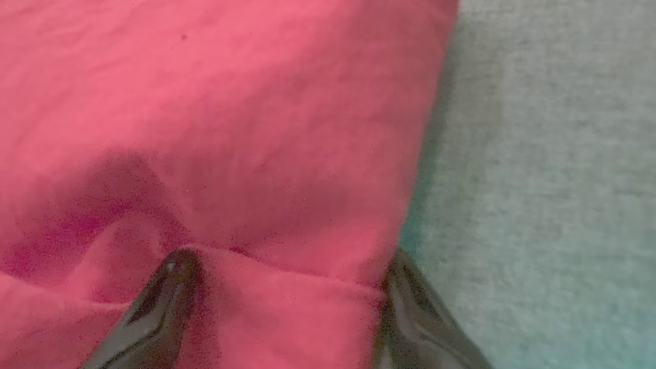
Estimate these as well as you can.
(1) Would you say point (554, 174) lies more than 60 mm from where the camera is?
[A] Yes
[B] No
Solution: [A] Yes
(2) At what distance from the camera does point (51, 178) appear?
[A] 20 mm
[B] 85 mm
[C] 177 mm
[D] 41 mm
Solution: [B] 85 mm
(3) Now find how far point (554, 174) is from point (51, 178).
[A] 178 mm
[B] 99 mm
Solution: [B] 99 mm
